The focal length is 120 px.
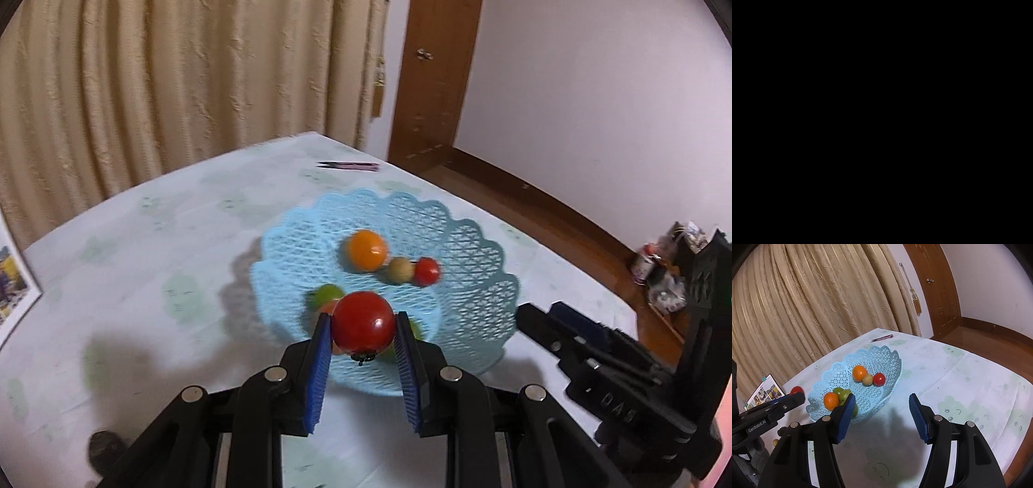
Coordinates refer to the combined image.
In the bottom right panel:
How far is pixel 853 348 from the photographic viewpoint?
48.9cm

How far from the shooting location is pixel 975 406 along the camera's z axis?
0.121 m

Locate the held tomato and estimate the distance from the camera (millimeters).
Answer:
(797, 390), 137 millimeters

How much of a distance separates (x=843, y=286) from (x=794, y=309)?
17.28 inches

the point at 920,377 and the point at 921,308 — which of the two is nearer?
the point at 920,377

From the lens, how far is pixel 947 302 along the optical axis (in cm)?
144.7

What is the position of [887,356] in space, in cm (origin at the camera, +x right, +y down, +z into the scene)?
(1.4, -2.4, 25.0)

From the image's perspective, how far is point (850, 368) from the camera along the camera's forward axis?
30.0 cm

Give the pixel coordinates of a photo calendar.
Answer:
(763,394)

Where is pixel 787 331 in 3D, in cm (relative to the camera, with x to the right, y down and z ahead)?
(-72.3, -27.2, 63.6)

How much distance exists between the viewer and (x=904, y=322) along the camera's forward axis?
1.039m

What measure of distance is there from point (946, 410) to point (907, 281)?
4.504 ft

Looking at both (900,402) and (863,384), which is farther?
(863,384)

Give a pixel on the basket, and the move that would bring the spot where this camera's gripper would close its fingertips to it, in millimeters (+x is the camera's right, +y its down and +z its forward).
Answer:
(882, 358), offset (2, -56, 135)

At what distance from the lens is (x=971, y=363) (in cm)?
18.5

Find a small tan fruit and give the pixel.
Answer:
(775, 442)

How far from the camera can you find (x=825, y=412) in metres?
0.196

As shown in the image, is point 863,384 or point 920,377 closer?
point 920,377

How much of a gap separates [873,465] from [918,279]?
163.8 cm

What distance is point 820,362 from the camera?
51.2cm

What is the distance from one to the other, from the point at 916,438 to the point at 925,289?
1614 millimetres
